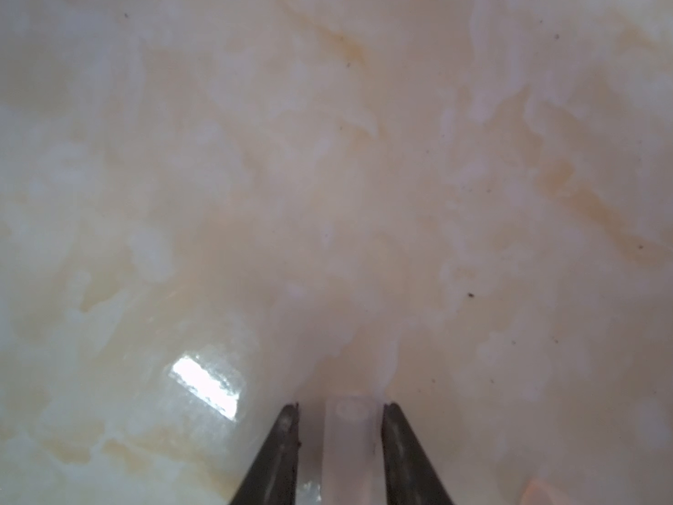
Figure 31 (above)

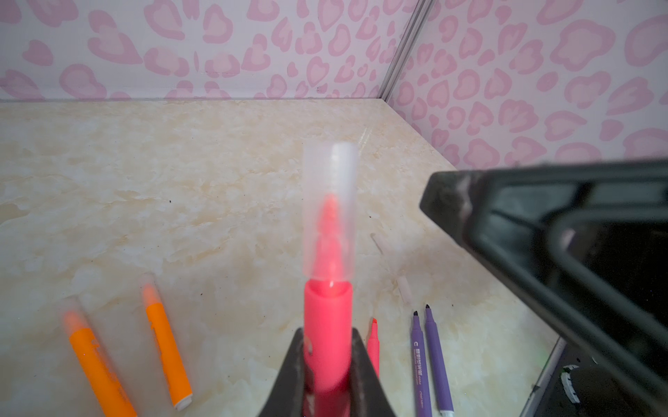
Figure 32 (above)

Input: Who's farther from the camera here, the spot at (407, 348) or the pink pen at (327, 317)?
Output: spot at (407, 348)
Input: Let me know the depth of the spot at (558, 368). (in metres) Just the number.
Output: 0.352
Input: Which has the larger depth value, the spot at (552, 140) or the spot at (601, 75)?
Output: spot at (552, 140)
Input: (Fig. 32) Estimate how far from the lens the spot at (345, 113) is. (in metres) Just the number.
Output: 0.666
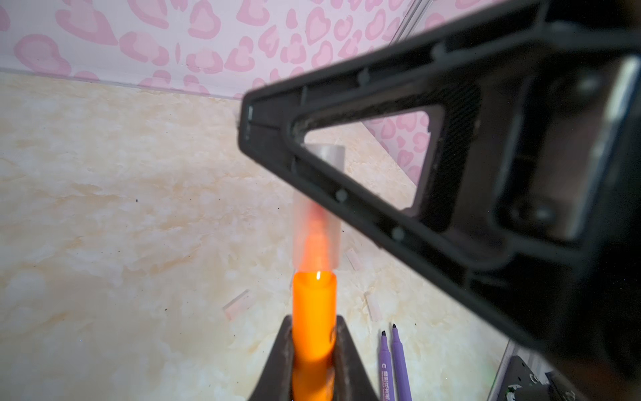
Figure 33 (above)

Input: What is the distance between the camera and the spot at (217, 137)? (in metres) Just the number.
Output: 0.437
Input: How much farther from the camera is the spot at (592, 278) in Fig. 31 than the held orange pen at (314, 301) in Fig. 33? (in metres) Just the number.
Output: 0.033
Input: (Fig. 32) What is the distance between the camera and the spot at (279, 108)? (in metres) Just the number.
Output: 0.581
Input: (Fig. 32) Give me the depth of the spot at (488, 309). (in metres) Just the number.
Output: 0.390
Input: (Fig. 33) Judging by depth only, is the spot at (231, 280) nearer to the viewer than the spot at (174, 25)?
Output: yep
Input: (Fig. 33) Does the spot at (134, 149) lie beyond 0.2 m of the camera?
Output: yep
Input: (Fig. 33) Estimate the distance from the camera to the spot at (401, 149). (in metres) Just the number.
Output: 0.772
